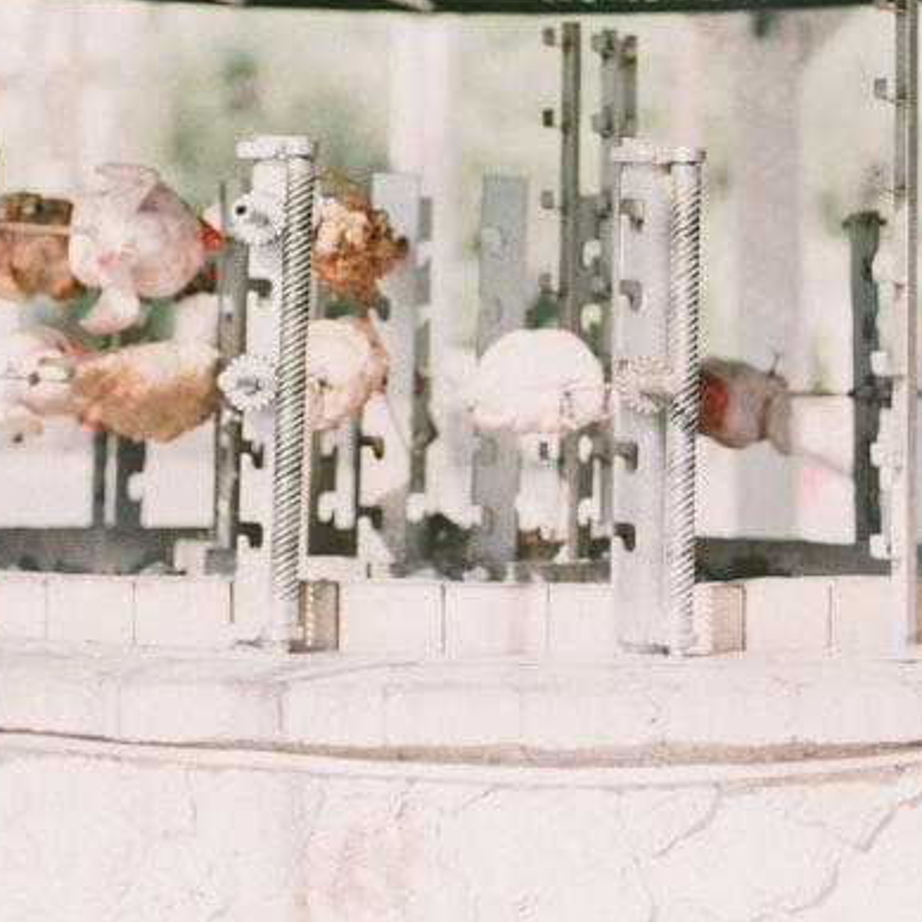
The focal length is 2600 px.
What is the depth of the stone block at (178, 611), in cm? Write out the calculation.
Endpoints: (133, 611), (231, 611)
Real span ≈ 14.4 cm
Span in pixels = 231 - 133 = 98 px
Distance from the camera = focal length * real span / span in pixels = 2600 * 14.4 / 98 = 382.0 cm
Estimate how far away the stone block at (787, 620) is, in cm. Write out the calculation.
Endpoints: (744, 615), (830, 615)
Real span ≈ 12.9 cm
Span in pixels = 830 - 744 = 86 px
Distance from the camera = focal length * real span / span in pixels = 2600 * 12.9 / 86 = 390.0 cm
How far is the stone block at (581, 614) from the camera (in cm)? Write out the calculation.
Endpoints: (581, 583), (581, 655)
Real span ≈ 10.6 cm
Span in pixels = 655 - 583 = 72 px
Distance from the camera = focal length * real span / span in pixels = 2600 * 10.6 / 72 = 382.8 cm
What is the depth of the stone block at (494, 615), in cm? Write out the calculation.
Endpoints: (443, 618), (544, 618)
Real span ≈ 14.6 cm
Span in pixels = 544 - 443 = 101 px
Distance from the camera = focal length * real span / span in pixels = 2600 * 14.6 / 101 = 375.8 cm
